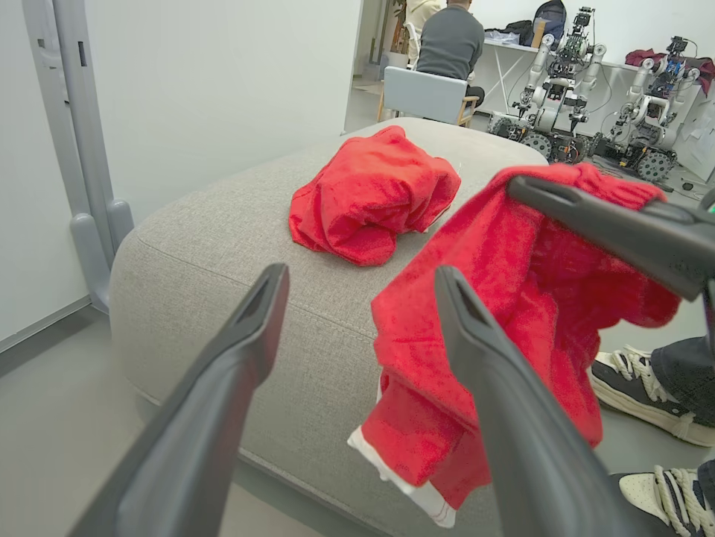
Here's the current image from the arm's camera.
the point at x=395, y=216 distance to camera: 361 mm.
the point at x=477, y=94 camera range: 2780 mm.
nearer item, the point at x=559, y=277 vs the point at x=247, y=139: The point at x=559, y=277.
camera-to-point at x=346, y=298 distance: 351 mm.
the point at x=636, y=45 observed depth: 2746 mm.
